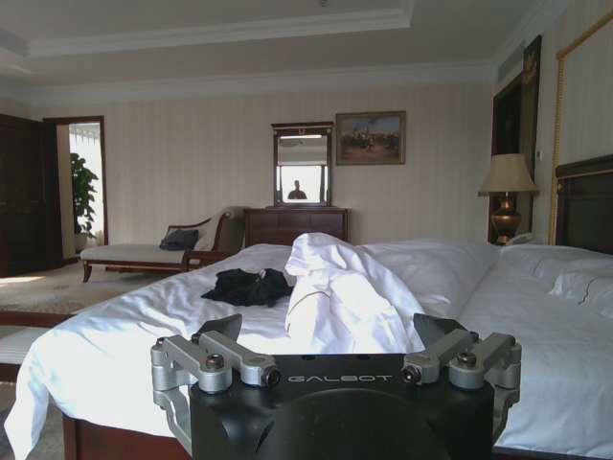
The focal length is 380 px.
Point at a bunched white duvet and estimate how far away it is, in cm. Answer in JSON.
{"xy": [340, 292], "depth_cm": 89.3}
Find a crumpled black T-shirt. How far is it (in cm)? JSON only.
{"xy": [247, 286], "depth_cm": 133.6}
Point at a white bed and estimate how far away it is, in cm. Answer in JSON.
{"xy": [106, 335], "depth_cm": 98.3}
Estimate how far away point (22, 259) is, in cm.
484.8
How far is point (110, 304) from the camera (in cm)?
116.5
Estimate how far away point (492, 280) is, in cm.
174.5
